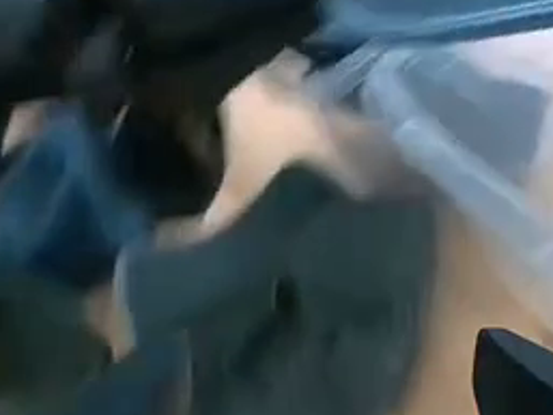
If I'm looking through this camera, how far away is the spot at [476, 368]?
The spot at [476, 368] appears at a camera distance of 0.107m.
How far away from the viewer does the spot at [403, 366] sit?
Measured from the camera, the spot at [403, 366] is 0.344m away.
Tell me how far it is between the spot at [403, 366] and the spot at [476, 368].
The distance from the spot at [403, 366] to the spot at [476, 368] is 0.245m.
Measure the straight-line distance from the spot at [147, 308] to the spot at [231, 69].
The spot at [147, 308] and the spot at [231, 69] are 0.243m apart.
